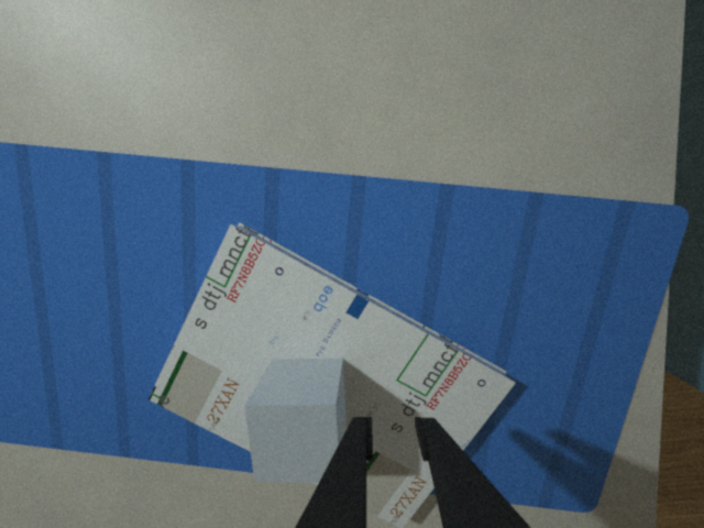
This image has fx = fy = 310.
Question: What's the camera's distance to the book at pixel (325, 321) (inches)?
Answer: 8.5

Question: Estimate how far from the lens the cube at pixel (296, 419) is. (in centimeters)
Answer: 17.4

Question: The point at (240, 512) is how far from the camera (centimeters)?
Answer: 27.6

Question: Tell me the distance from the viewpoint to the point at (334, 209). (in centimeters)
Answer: 21.5

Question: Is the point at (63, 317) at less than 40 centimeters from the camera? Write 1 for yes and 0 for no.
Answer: 1

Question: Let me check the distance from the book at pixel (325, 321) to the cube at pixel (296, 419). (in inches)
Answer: 2.5

